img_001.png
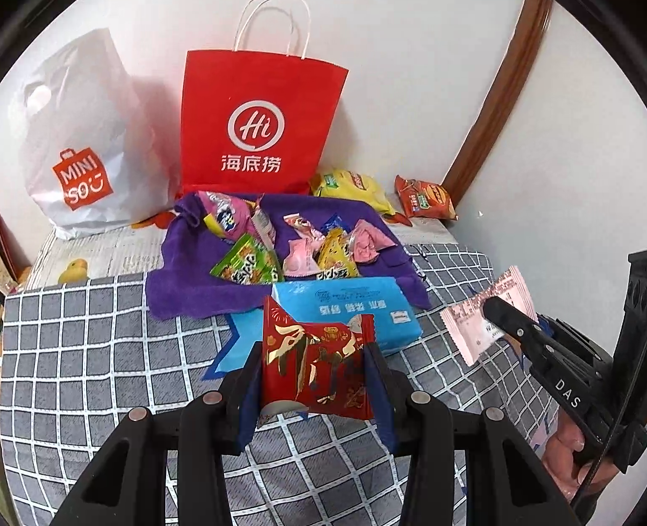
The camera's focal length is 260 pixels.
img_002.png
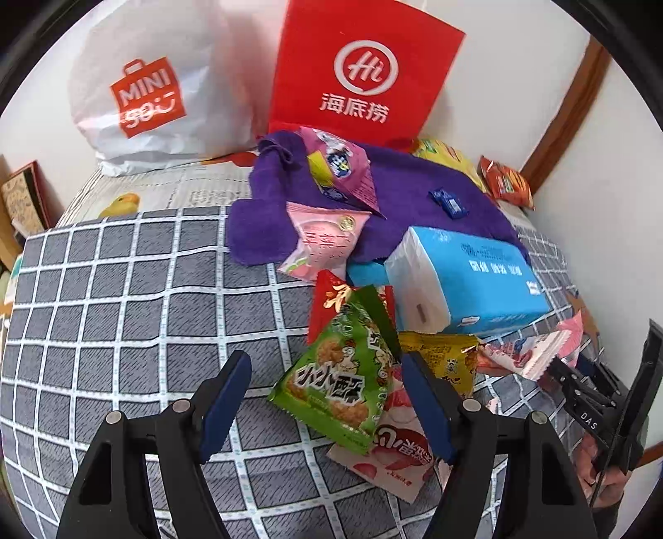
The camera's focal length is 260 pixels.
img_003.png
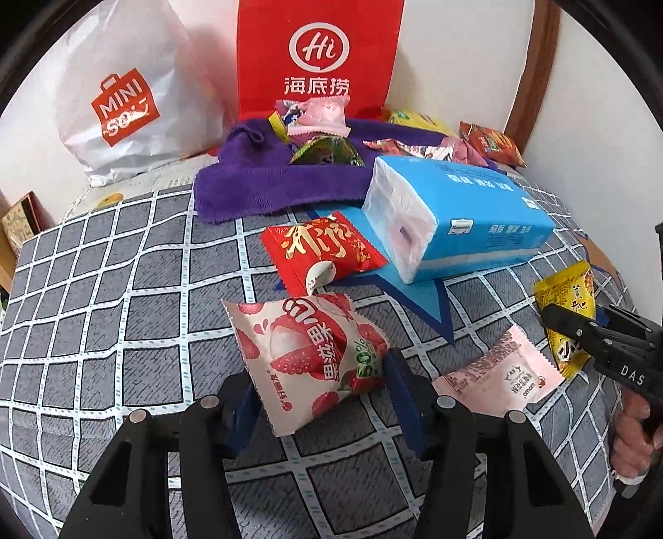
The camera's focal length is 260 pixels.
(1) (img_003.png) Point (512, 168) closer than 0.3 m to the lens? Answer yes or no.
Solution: No
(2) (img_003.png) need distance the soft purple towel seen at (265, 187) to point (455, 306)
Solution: 0.160 m
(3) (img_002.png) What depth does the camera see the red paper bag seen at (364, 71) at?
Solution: 0.239 m
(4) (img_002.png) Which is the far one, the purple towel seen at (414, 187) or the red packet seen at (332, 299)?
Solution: The purple towel
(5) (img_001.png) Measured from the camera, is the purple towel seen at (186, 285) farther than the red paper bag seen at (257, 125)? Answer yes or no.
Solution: No
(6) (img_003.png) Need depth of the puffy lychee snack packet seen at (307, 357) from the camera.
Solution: 0.089 m
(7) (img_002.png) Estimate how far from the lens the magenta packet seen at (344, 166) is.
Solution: 0.228 m
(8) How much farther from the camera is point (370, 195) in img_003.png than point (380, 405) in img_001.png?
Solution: 0.114 m
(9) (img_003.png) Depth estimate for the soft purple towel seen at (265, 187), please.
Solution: 0.178 m
